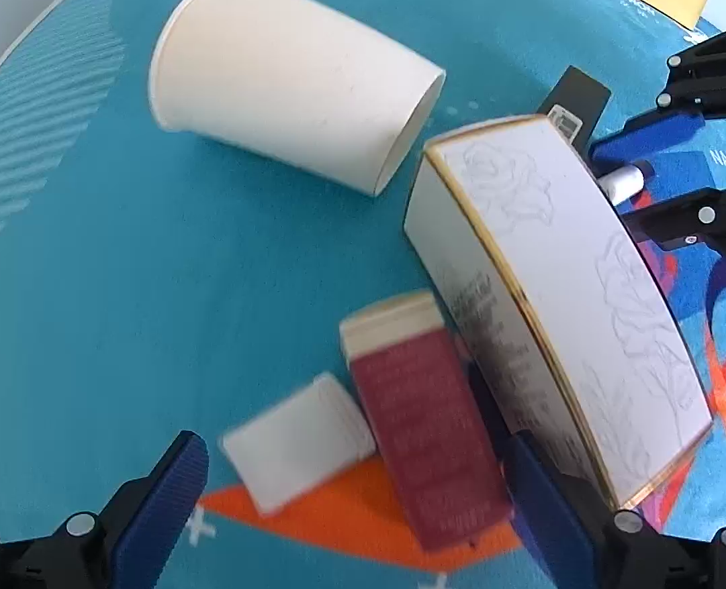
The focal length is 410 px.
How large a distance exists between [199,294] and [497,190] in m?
0.104

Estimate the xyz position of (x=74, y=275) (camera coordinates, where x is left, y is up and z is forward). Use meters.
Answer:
(0.119, 0.011, 0.141)

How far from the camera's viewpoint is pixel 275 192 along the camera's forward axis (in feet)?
0.507

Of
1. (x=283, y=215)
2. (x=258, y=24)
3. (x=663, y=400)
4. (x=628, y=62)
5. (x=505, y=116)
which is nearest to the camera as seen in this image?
(x=663, y=400)

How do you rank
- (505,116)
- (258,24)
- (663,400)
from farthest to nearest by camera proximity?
(505,116), (258,24), (663,400)

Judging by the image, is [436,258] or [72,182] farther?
[72,182]

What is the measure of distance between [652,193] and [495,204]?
13.1 cm

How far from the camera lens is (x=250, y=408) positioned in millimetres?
128

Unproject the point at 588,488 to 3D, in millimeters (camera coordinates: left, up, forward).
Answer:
(-51, -42, 75)

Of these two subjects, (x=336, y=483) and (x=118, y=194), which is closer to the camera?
(x=336, y=483)

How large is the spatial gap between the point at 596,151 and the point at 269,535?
20.3 centimetres

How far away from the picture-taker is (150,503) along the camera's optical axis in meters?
0.072

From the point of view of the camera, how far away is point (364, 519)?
11.8 centimetres

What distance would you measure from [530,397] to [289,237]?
0.098 m

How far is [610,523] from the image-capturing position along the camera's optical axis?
0.202ft

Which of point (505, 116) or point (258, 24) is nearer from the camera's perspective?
point (258, 24)

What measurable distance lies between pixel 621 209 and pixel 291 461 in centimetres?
17.3

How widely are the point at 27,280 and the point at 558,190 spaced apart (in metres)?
0.207

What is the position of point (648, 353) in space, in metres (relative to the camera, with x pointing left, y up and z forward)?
(-0.075, -0.014, 0.089)

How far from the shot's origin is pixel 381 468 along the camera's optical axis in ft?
0.404

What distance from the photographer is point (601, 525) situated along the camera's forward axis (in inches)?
2.45

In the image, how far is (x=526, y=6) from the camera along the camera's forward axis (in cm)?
21.2

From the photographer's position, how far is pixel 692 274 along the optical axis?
0.153 m
